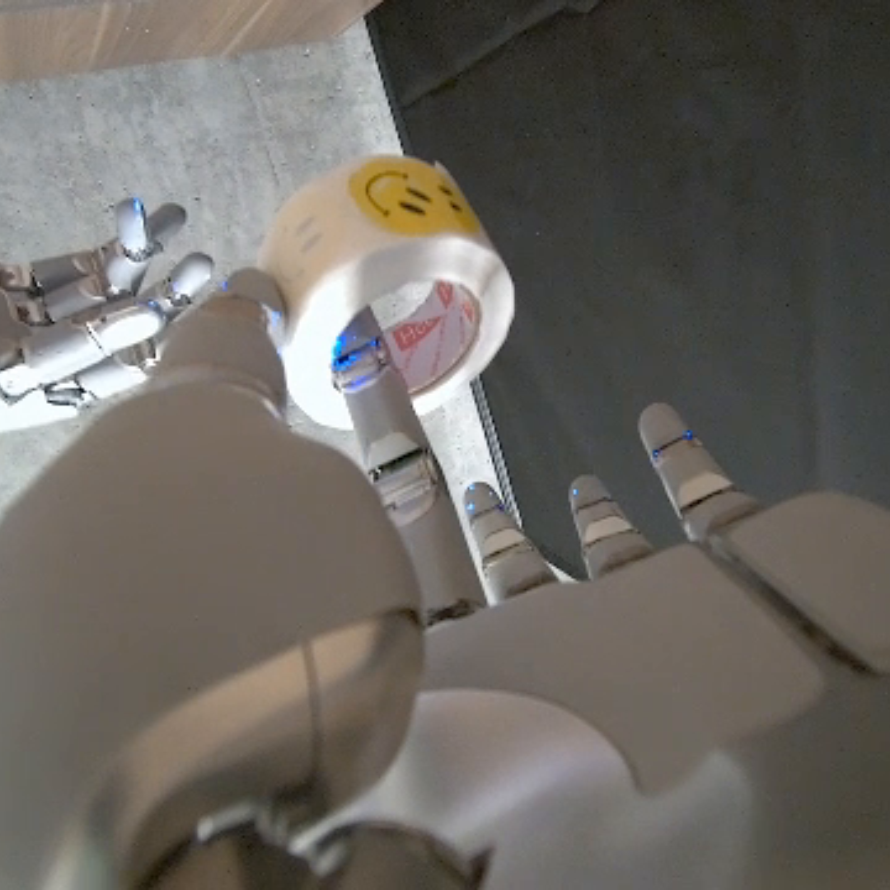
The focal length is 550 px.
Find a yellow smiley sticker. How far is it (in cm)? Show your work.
Position in the image: (406, 194)
Edge pixels: (354, 197), (463, 197)
Apparent size = 463 - 354 = 109 px
Real size ≈ 2.8 cm
Distance = focal length × real size / apparent size = 550 × 2.8 / 109 = 14.1 cm
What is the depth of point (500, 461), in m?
1.056
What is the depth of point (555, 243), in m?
0.696
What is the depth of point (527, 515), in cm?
107.0
